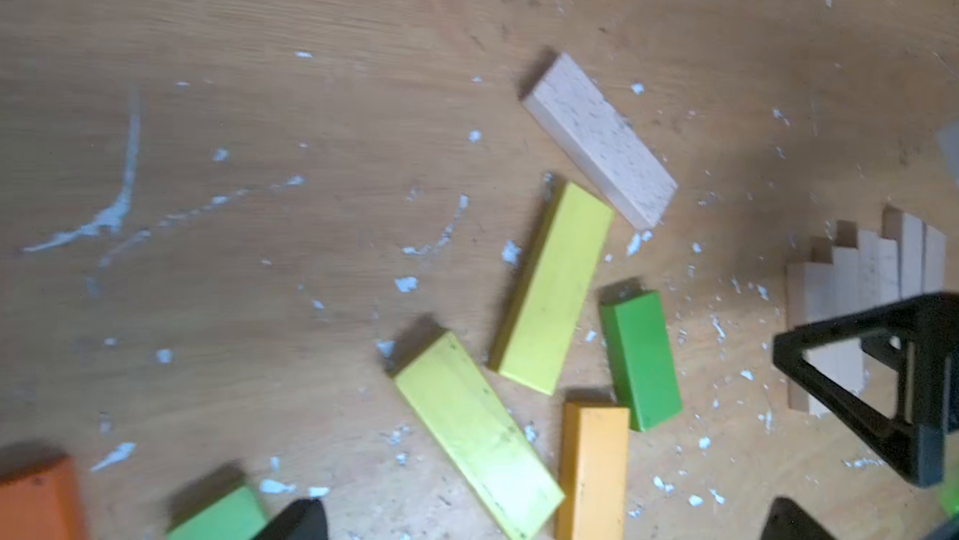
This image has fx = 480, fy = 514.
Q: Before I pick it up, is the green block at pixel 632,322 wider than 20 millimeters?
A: Yes
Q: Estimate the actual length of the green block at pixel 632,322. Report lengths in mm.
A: About 60 millimeters
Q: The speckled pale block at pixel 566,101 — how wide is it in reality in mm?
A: About 32 millimeters
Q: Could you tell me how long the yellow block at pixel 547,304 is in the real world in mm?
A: About 88 millimeters
